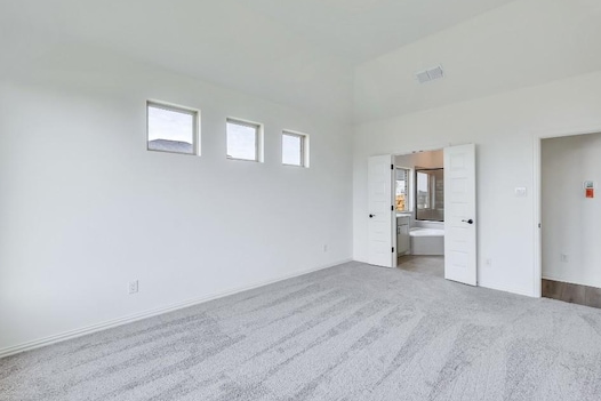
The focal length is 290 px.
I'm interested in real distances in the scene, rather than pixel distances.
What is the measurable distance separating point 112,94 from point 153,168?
813mm

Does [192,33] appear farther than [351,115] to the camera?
No

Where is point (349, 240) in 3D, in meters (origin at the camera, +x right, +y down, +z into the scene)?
(0.98, 0.78, 5.62)

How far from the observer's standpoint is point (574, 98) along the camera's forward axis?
327 cm

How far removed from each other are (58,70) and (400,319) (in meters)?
4.05

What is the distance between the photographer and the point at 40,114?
8.63 feet

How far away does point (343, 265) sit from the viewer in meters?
5.29

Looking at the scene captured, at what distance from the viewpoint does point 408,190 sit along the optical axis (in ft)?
25.1

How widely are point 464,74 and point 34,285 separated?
522 cm

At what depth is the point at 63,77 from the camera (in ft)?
8.97

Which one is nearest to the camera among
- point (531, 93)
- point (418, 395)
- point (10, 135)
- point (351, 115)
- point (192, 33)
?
point (418, 395)

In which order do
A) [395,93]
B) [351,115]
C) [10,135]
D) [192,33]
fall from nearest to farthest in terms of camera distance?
[10,135] < [192,33] < [395,93] < [351,115]

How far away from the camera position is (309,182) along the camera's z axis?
4857 mm

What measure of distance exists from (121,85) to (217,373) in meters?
2.87

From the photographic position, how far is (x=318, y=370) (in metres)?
2.16

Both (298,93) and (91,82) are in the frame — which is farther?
(298,93)

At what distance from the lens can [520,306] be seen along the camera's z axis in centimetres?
322

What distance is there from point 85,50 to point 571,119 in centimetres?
537

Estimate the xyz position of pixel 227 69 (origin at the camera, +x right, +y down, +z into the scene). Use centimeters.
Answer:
(-87, -161, 355)

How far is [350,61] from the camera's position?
4.13m

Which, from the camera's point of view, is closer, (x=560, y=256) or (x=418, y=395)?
(x=418, y=395)

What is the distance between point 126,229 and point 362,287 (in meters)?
2.99

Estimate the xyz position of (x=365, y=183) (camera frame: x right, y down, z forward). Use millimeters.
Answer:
(1277, -338, 5530)
